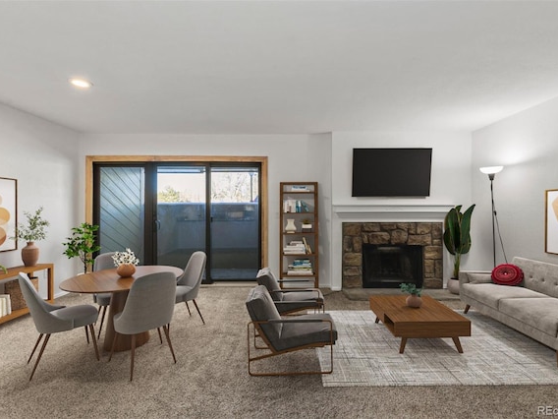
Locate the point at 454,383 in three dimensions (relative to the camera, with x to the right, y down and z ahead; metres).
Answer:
(1.41, 1.39, 2.64)

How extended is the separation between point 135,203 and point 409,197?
4.92 meters

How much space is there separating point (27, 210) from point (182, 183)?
2.30 metres

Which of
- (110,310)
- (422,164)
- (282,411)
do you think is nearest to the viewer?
(282,411)

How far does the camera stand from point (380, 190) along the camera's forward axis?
5709 millimetres

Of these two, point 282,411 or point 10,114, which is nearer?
point 282,411

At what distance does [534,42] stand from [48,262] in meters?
6.50

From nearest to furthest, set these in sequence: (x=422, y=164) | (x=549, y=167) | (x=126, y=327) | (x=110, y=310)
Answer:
(x=126, y=327), (x=110, y=310), (x=549, y=167), (x=422, y=164)

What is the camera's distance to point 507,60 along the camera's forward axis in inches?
116

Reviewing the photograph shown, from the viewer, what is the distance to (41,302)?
2.85 m

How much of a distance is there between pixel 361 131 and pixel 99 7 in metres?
4.35

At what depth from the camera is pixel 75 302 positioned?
16.7 ft

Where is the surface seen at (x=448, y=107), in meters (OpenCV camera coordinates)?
(2.23, -1.34, 4.33)

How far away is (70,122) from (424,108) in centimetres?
524

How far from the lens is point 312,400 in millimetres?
2448

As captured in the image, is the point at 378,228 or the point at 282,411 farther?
the point at 378,228

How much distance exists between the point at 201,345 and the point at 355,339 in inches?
63.4

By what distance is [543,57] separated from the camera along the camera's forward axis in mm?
2882

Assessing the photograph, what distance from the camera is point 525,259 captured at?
423cm

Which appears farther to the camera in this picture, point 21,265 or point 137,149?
point 137,149

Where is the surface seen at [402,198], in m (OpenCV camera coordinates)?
(2.16, -0.20, 5.78)

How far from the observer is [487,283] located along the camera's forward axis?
4295mm

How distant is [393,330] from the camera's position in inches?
127
